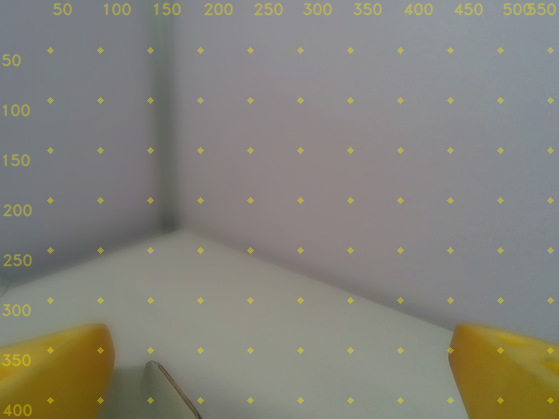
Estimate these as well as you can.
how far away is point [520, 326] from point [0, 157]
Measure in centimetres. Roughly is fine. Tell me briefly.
That's roughly 85cm.
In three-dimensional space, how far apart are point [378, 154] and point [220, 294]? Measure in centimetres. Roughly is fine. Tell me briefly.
That's roughly 34cm.
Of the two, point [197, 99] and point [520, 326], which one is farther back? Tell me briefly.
Point [197, 99] is further away.
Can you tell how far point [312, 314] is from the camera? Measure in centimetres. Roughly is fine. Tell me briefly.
Roughly 53cm.
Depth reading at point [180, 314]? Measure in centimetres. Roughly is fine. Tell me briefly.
About 51cm from the camera.
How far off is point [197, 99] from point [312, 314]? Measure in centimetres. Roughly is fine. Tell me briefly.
The distance is about 50cm.
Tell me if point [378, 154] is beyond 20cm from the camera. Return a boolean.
true
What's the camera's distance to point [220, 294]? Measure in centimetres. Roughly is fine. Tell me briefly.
Approximately 57cm.
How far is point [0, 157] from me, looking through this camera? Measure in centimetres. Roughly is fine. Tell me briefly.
It's 56cm away.
